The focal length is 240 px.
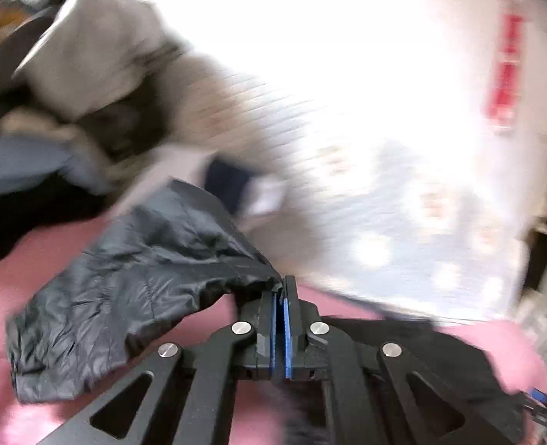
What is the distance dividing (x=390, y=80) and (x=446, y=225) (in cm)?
43.4

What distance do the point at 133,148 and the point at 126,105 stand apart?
103 mm

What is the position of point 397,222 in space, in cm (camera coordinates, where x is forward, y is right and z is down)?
(53.6, 31.2, 0.0)

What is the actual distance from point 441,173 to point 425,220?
5.58 inches

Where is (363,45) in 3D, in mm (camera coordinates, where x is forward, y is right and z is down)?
(473, 243, -480)

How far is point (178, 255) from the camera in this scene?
0.136m

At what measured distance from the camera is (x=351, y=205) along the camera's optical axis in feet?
1.743

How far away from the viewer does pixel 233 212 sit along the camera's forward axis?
0.350 m

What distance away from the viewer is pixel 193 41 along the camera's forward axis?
47.1 cm

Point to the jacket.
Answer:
(131, 291)

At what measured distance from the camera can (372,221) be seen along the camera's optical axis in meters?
0.535

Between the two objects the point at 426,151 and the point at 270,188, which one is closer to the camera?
the point at 270,188

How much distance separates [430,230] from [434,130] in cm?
29.6

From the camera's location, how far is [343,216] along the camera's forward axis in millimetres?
533

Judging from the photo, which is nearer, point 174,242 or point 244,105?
point 174,242

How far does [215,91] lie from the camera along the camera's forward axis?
48.3cm

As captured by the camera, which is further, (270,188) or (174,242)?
(270,188)

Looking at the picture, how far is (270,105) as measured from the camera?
0.495 metres
